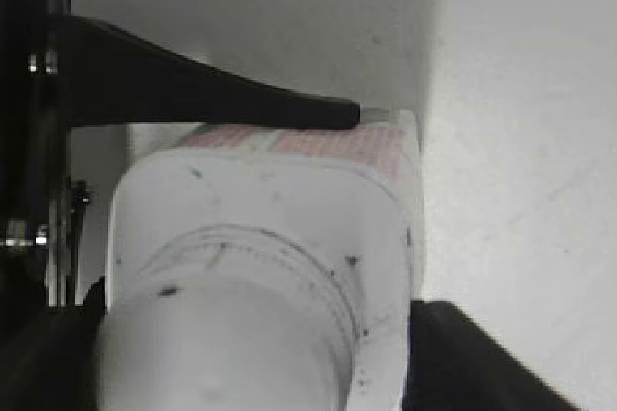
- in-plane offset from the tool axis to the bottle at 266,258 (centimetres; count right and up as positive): [0.3, 1.8]
